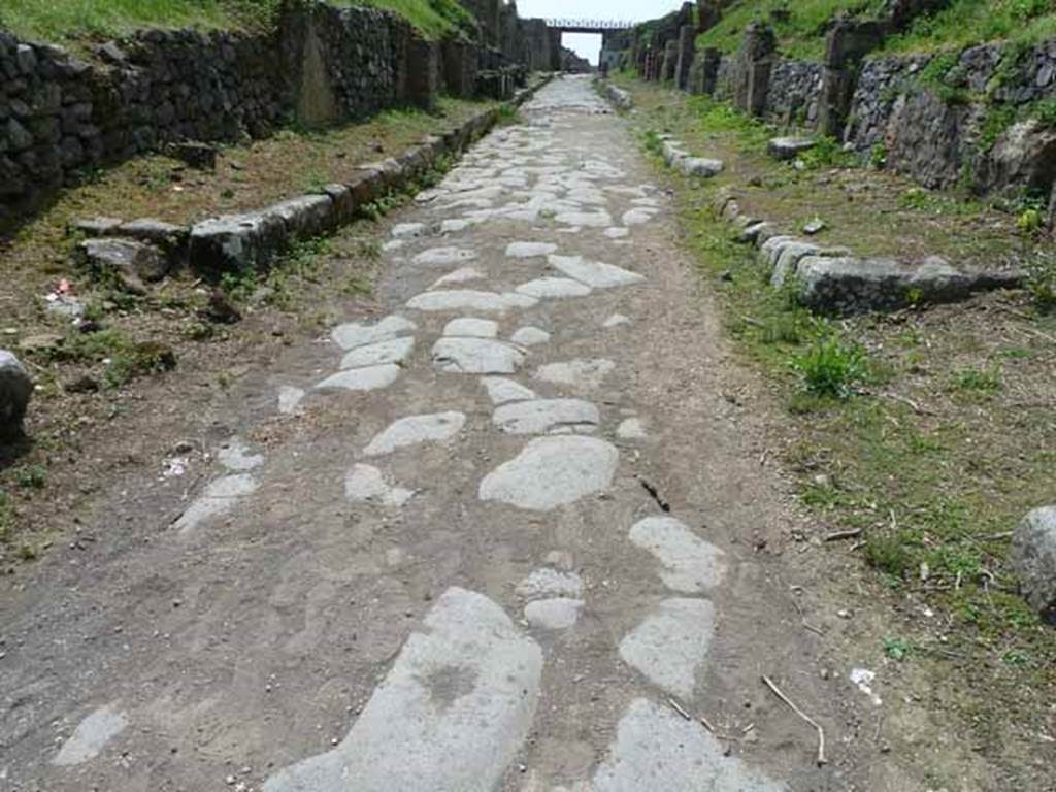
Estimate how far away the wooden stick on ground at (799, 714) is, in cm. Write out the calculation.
Edge pixels: (766, 675), (825, 763)
Physical size ~ 25.9 cm
Size in the image = sqrt((825 - 766)**2 + (763 - 675)**2) = 106 px
Focal length ~ 820 px
Distance = focal length * physical size / size in the image = 820 * 25.9 / 106 = 200.4 cm
